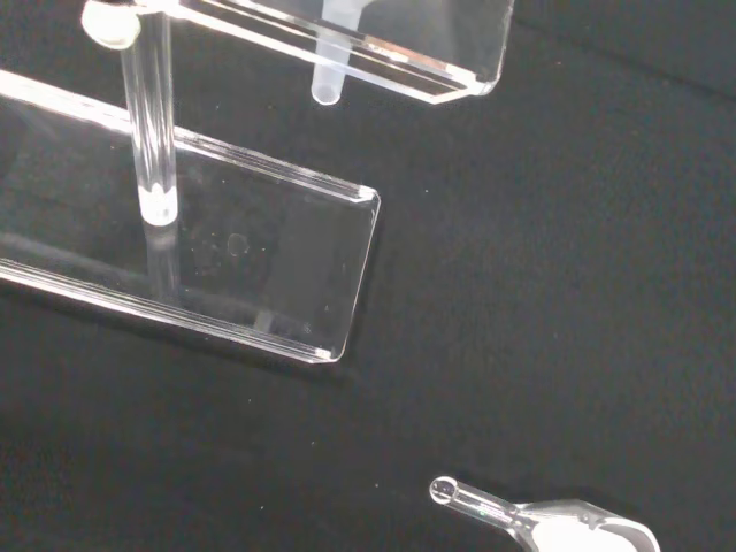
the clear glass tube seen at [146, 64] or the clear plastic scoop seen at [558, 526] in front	clear glass tube
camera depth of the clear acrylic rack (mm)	328
